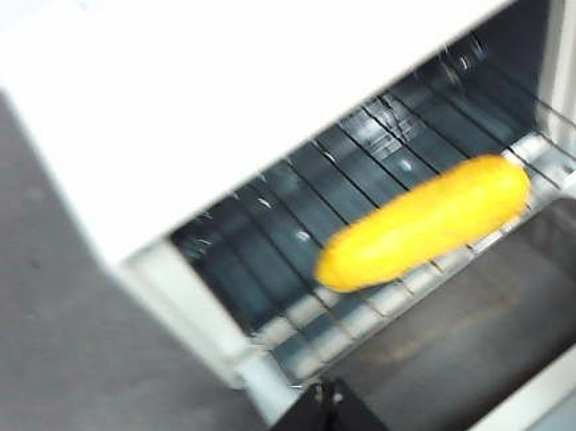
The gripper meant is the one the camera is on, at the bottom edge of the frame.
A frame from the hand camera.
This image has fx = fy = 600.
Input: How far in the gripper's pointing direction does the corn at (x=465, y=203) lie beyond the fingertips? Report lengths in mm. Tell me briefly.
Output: 256 mm from the fingertips.
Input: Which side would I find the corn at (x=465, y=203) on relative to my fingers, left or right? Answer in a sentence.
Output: That's right.
